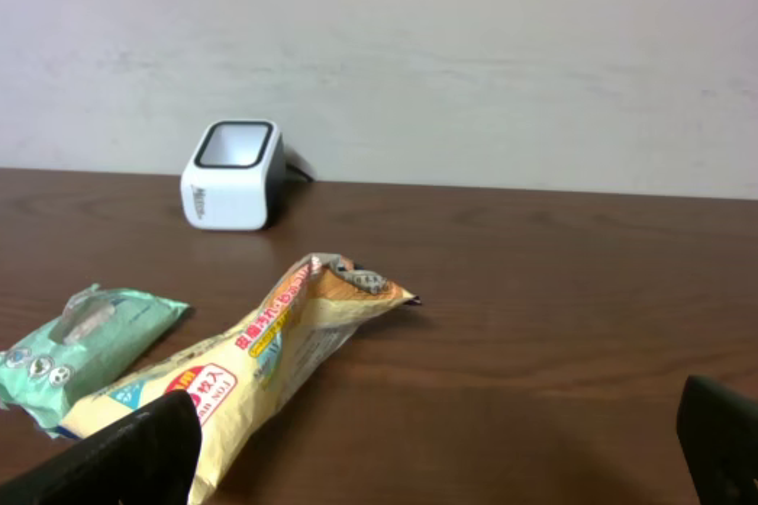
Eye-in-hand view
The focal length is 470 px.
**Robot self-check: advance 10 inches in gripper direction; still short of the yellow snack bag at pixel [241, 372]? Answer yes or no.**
no

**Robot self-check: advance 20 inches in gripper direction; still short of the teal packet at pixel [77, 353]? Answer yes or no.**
no

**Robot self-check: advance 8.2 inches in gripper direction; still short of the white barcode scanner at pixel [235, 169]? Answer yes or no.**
yes

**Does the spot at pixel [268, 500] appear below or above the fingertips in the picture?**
below

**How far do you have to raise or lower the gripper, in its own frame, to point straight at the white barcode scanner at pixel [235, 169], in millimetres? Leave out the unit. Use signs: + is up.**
-46

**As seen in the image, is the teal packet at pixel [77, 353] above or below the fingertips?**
above

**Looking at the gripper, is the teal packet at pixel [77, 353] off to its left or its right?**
left

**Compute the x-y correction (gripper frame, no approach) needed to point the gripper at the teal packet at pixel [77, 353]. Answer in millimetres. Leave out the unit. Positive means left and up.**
221, -105

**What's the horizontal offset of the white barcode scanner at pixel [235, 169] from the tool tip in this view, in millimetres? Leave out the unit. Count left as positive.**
200

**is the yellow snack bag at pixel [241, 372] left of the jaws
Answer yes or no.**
yes

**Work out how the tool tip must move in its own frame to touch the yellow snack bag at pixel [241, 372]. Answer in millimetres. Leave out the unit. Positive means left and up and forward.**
95, -79, 117

